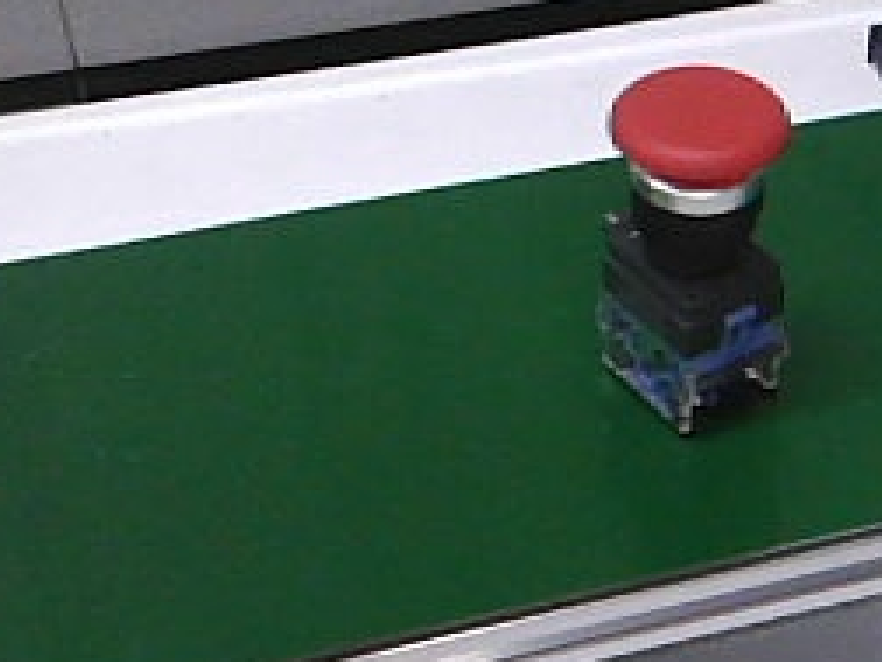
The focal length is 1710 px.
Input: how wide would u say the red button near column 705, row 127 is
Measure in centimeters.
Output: 3.6 centimeters
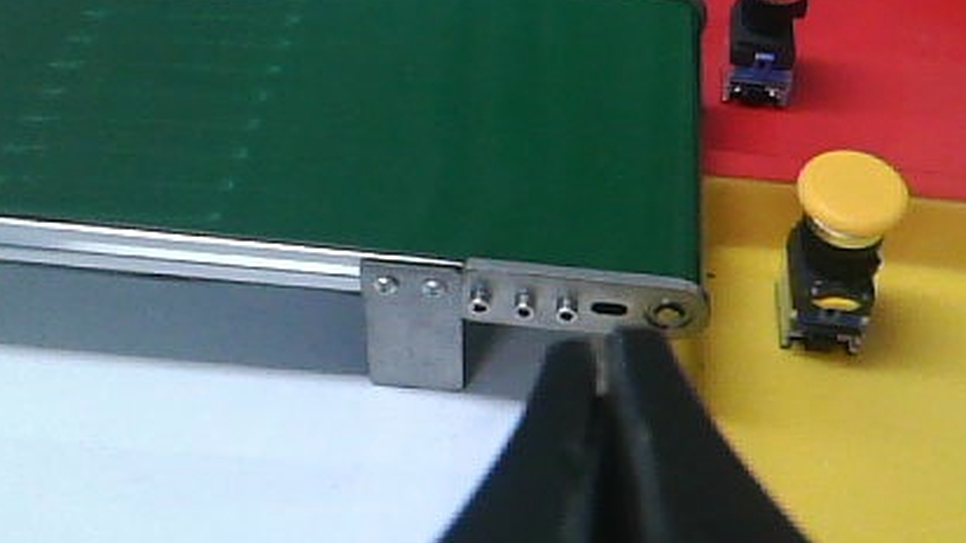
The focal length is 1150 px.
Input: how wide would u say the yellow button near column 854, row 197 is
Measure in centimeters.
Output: 3.7 centimeters
